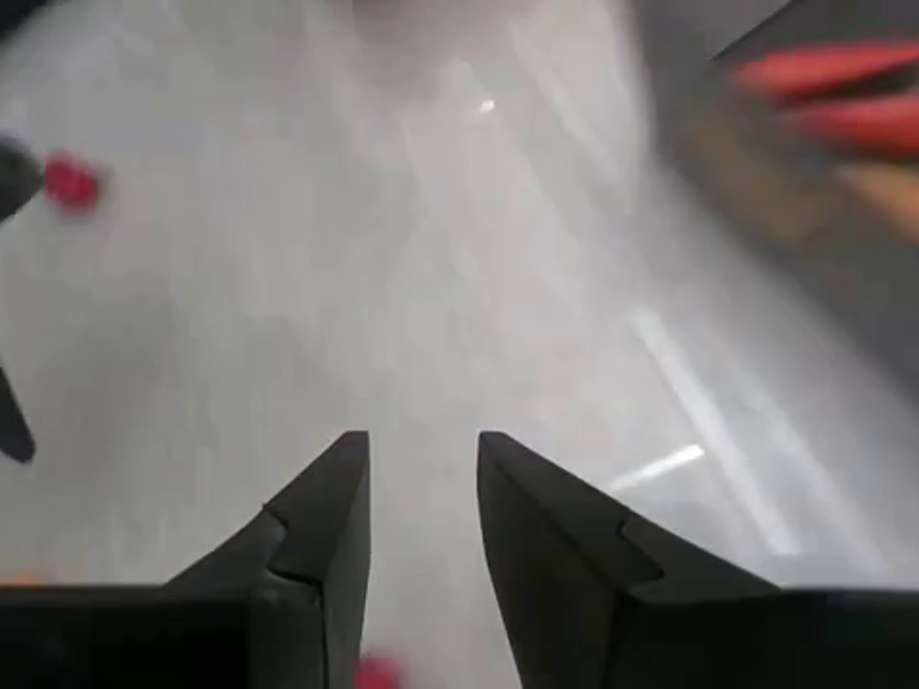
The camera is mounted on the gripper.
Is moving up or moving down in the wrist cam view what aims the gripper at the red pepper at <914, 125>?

up

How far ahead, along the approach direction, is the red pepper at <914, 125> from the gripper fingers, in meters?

0.098

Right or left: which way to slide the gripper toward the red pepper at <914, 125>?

right

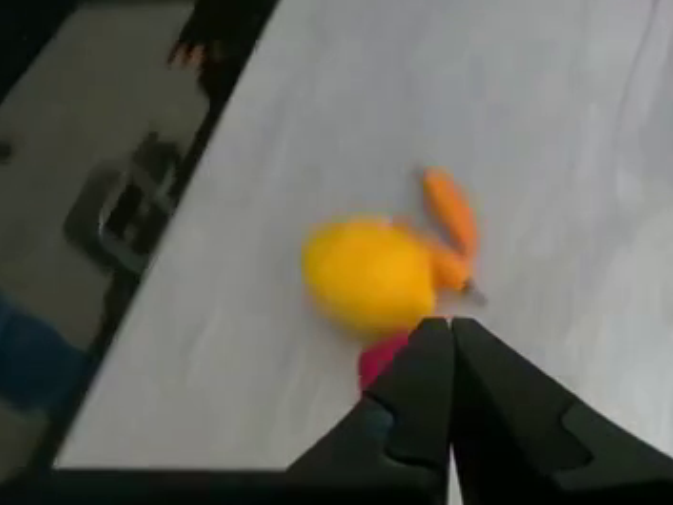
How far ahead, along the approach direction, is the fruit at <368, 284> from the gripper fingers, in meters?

0.145

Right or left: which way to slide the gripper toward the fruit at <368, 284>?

left

